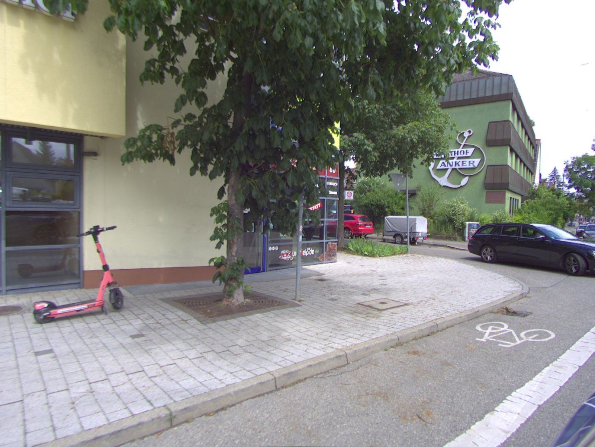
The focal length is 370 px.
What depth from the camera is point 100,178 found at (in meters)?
7.00

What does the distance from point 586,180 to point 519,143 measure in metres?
5.06

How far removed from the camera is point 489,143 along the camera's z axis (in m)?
25.2

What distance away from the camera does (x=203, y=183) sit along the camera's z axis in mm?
8384

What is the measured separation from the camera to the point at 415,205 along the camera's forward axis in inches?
1114

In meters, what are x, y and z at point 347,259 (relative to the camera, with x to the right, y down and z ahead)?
(1.72, 1.16, 12.60)

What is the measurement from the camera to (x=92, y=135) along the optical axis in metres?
6.85

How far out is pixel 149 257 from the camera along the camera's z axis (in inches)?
301

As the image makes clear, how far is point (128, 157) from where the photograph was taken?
6.10 meters

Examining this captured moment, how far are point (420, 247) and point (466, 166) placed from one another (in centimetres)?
1101

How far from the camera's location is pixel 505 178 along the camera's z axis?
24.5 m

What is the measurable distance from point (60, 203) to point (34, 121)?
1539 millimetres

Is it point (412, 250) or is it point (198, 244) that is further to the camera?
point (412, 250)

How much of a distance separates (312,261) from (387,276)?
245cm

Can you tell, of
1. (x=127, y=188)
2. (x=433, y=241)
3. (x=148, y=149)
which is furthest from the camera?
(x=433, y=241)

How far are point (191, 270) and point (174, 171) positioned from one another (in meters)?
2.12

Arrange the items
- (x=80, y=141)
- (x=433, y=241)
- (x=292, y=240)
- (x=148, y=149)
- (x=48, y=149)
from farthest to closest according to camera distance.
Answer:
(x=433, y=241) > (x=292, y=240) > (x=48, y=149) > (x=80, y=141) > (x=148, y=149)

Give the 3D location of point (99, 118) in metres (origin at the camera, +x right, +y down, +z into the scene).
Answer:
(-3.33, -1.71, 6.22)

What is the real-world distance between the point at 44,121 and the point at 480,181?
25.9 m

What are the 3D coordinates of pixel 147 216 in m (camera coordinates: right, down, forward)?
(-3.08, -0.13, 7.59)

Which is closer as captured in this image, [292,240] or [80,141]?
[80,141]

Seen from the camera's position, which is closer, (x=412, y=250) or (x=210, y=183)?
(x=210, y=183)

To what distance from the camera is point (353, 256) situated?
1334 centimetres
